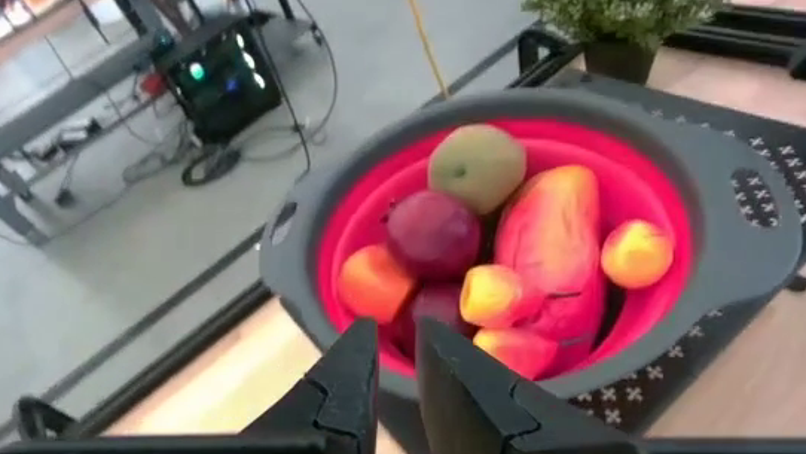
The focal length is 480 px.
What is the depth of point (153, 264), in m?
2.071
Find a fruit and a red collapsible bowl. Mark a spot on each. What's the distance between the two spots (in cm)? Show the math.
Fruit: pixel (479, 157), depth ≈ 24.3 cm
Red collapsible bowl: pixel (663, 164), depth ≈ 22.8 cm
Offset across the image ≈ 8.5 cm
Depth offset = 24.3 - 22.8 = 1.5 cm
Total distance = √(offset across the image² + depth offset²) = √(8.5² + 1.5²) = 8.6 cm
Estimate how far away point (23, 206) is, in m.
2.812
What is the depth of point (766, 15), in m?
0.519
